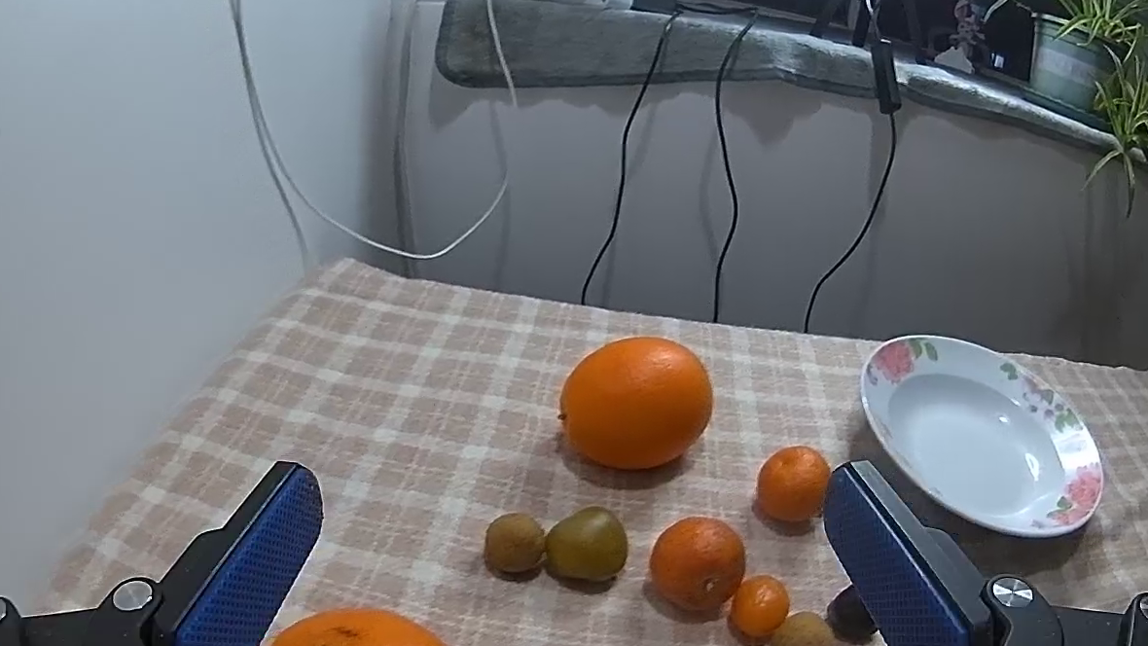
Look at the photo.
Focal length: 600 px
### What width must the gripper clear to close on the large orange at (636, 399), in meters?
0.074 m

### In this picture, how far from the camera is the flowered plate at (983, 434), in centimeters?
31.4 cm

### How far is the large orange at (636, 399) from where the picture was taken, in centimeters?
26.9 cm

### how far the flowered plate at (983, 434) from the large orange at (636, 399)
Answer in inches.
9.6 in

